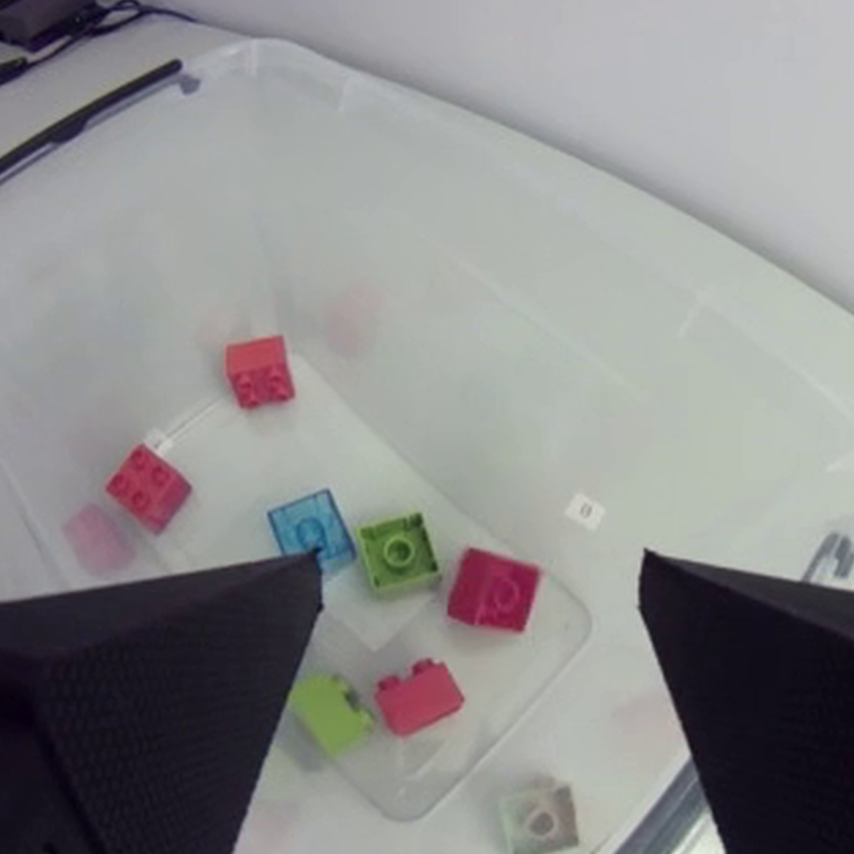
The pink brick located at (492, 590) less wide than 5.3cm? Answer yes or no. yes
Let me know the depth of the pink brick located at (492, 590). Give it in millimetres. The pink brick located at (492, 590) lies at roughly 260mm from the camera.
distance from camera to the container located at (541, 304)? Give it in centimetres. The camera sees the container located at (541, 304) at a depth of 19.4cm.
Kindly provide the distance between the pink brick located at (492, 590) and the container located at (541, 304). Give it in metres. The container located at (541, 304) lies at a distance from the pink brick located at (492, 590) of about 0.130m.
